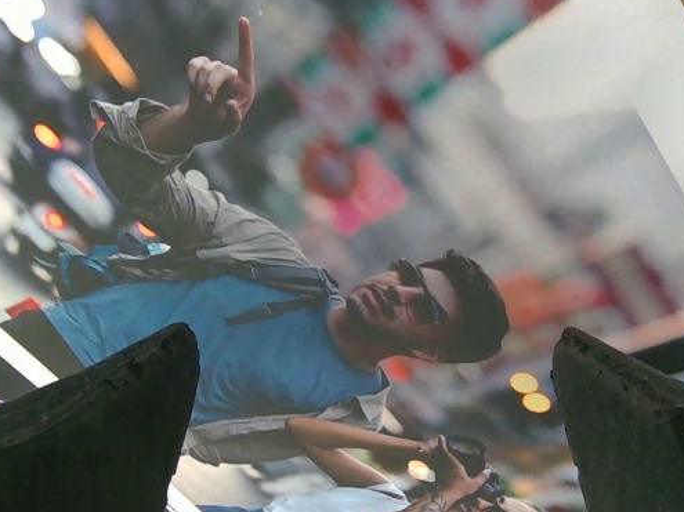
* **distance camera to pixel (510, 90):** 5.3 inches
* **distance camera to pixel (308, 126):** 6.3 inches
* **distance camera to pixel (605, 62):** 4.8 inches
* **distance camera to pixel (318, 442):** 9.4 inches
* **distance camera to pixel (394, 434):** 8.6 inches
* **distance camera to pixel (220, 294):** 8.3 inches
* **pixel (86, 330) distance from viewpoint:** 10.0 inches
